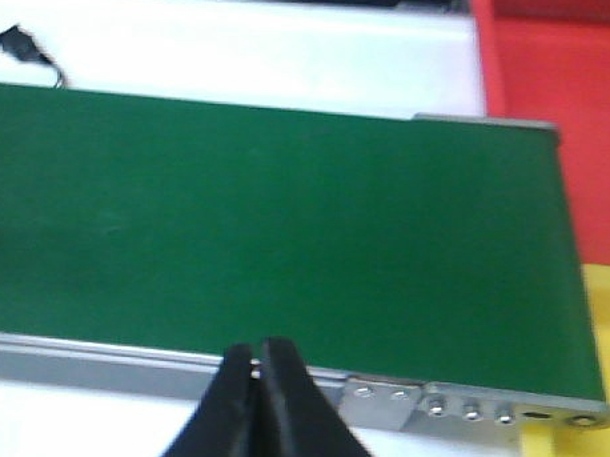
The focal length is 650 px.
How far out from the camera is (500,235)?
32.8 centimetres

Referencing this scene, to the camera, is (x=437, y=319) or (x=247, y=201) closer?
(x=437, y=319)

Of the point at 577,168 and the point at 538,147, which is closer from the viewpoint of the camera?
the point at 538,147

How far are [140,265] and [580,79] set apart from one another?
0.350 metres

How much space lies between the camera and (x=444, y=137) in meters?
0.356

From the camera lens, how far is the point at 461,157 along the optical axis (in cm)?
35.1

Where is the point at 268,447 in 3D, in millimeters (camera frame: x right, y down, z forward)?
(-5, 31, 93)

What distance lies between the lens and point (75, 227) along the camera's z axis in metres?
0.311

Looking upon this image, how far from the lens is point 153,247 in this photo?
308 mm

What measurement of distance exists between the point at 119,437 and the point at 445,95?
0.309 metres

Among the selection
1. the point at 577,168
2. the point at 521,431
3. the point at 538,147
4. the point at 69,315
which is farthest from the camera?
the point at 577,168

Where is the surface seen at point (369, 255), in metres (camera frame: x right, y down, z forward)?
(0.031, 0.013, 0.316)

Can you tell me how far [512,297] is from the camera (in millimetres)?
312

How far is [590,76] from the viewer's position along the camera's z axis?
0.487m

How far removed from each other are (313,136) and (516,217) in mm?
110

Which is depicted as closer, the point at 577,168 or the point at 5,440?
the point at 5,440

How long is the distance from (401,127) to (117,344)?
0.609 feet

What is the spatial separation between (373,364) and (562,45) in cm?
33.0

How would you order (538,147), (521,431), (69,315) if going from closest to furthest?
1. (69,315)
2. (521,431)
3. (538,147)

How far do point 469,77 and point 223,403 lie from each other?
16.92 inches

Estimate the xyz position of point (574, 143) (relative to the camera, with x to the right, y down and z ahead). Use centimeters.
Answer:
(17.8, -5.7, 45.2)

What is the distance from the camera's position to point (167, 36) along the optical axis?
484mm

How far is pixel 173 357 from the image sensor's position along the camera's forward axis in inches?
11.18
